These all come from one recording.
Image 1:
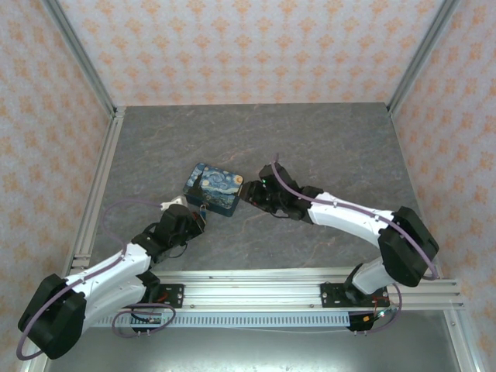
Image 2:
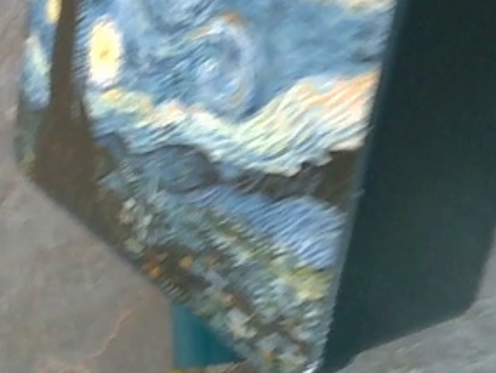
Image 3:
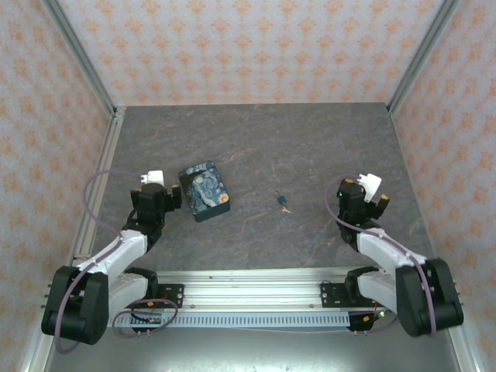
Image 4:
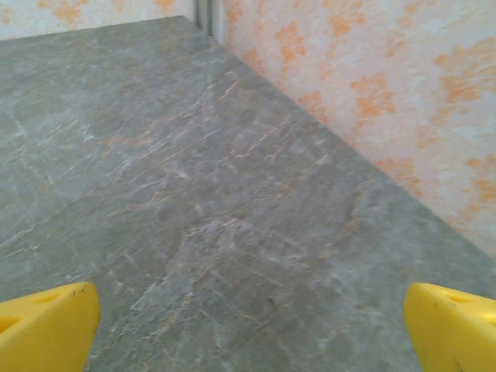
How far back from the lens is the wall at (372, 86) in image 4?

The depth at the wall at (372, 86) in image 4 is 31.7 cm.

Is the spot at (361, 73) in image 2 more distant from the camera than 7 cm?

Yes

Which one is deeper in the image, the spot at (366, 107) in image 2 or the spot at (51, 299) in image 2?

Of the two, the spot at (51, 299) in image 2 and the spot at (366, 107) in image 2, the farther is the spot at (51, 299) in image 2.

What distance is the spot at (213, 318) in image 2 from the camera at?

The z-distance from the camera to the spot at (213, 318) in image 2 is 18.8 cm.

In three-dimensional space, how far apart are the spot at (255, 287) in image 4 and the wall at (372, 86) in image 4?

The estimated distance from the wall at (372, 86) in image 4 to the spot at (255, 287) in image 4 is 24.1 cm.

